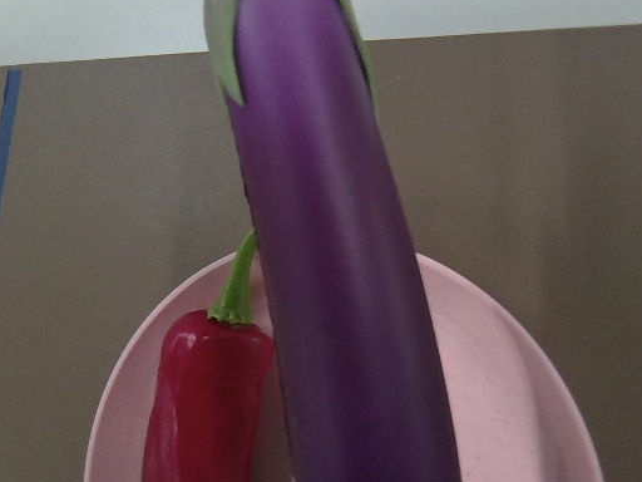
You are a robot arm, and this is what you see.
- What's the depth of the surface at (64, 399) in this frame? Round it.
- Close to 29 cm.
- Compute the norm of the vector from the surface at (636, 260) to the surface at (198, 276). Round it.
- My estimate is 17 cm.
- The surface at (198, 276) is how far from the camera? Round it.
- Depth: 24 cm.
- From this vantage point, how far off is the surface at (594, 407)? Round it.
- I'd say 21 cm.
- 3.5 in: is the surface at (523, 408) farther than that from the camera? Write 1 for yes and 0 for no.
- 1
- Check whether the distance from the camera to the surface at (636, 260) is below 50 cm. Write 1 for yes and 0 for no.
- 1
